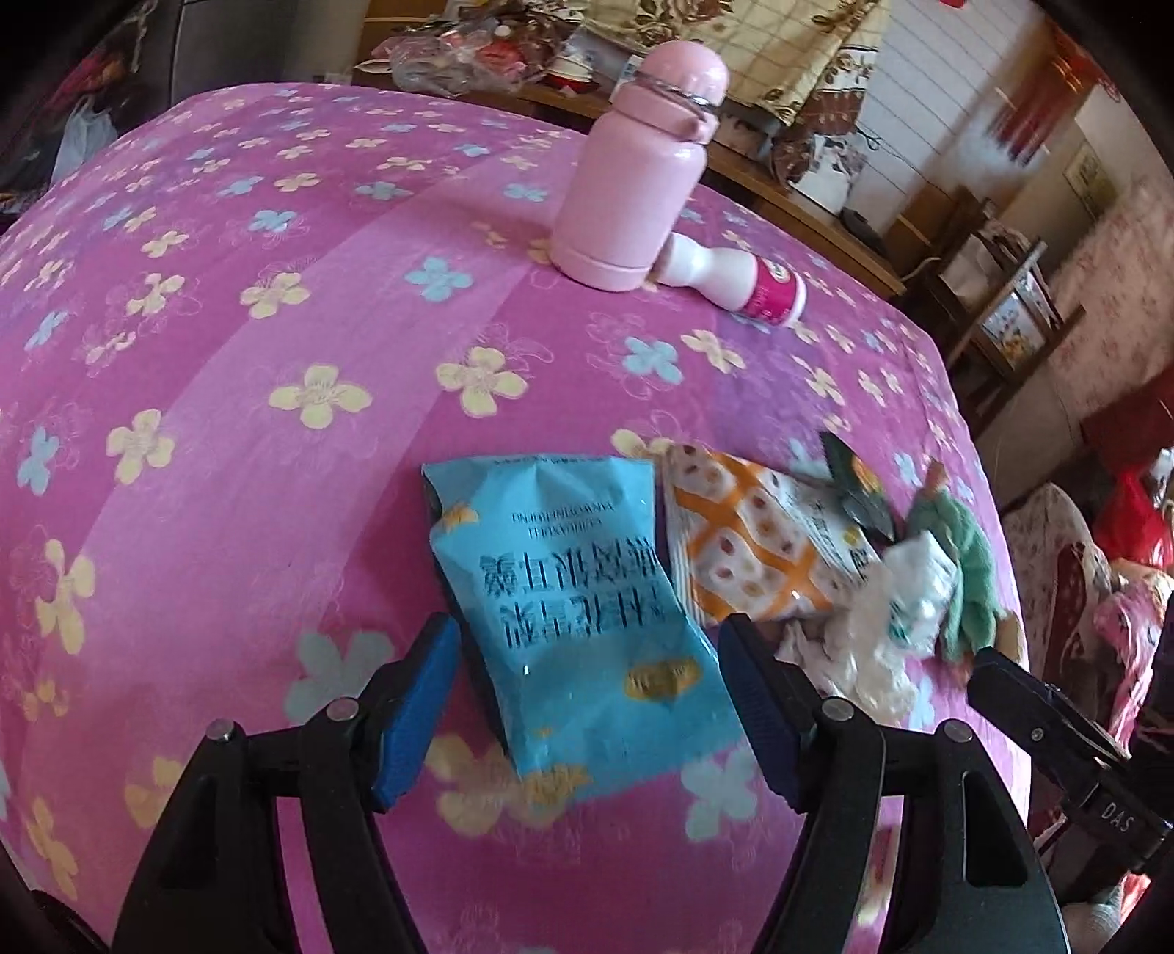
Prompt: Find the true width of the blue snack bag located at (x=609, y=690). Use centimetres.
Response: 5.9 cm

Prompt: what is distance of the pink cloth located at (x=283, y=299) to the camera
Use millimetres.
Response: 174 mm

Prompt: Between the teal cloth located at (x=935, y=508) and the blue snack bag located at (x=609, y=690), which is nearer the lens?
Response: the blue snack bag

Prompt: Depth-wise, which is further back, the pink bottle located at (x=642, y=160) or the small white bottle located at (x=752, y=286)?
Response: the small white bottle

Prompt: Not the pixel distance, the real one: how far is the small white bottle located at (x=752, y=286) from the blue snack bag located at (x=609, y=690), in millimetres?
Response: 273 mm

